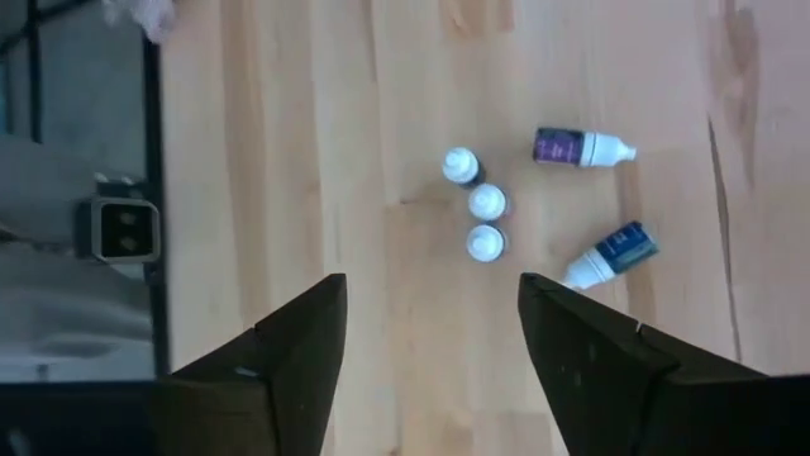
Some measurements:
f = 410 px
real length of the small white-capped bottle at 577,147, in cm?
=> About 4.9 cm.
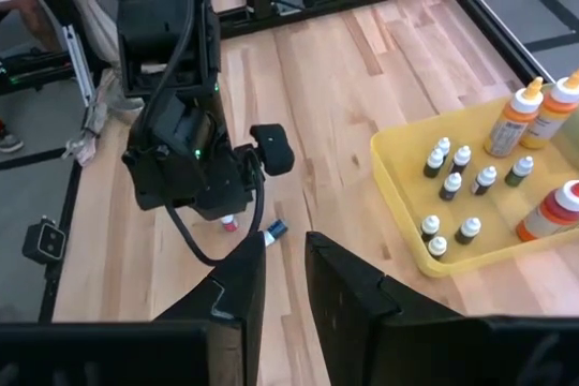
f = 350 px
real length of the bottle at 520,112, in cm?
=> About 10.6 cm.
